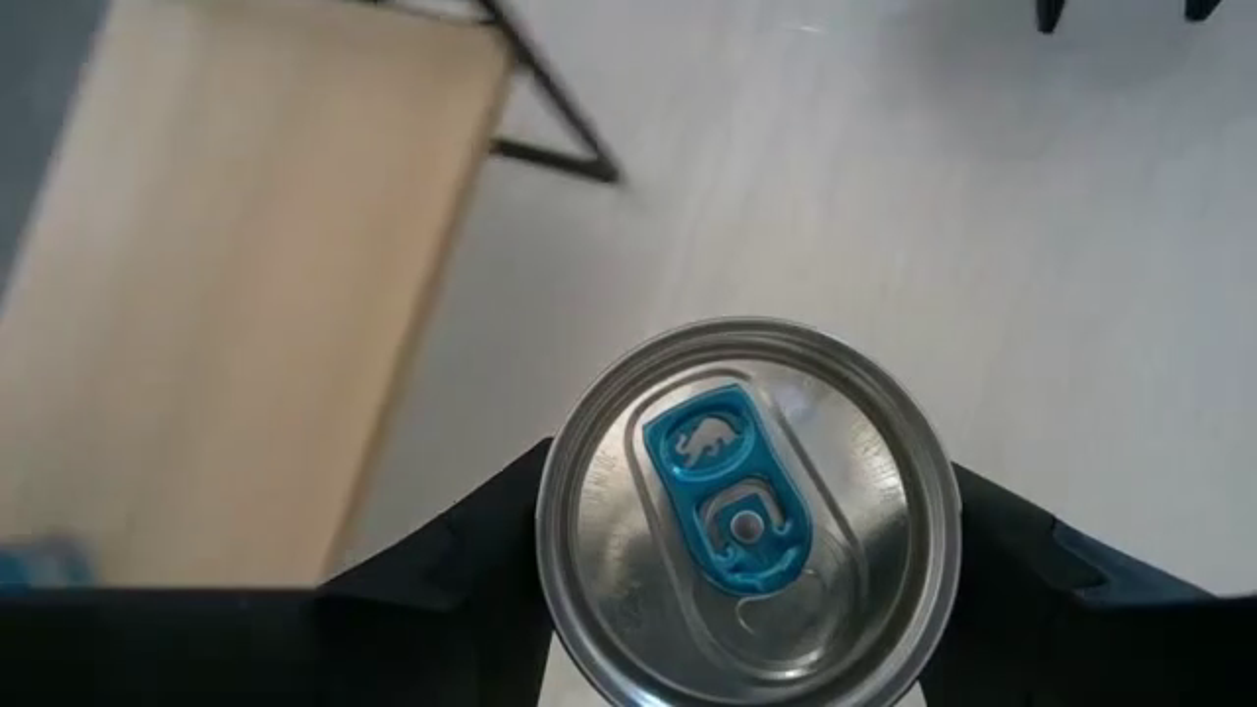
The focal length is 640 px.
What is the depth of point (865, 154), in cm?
35.3
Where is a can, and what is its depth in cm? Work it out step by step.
Pixel: (749, 503)
Edges: (536, 513), (959, 510)
Apparent size = sqrt((959 - 536)**2 + (513 - 510)**2) = 423 px
Actual size ~ 5.1 cm
Depth = focal length * actual size / apparent size = 640 * 5.1 / 423 = 7.7 cm
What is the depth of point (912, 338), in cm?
33.9
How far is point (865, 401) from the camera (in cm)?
8.0
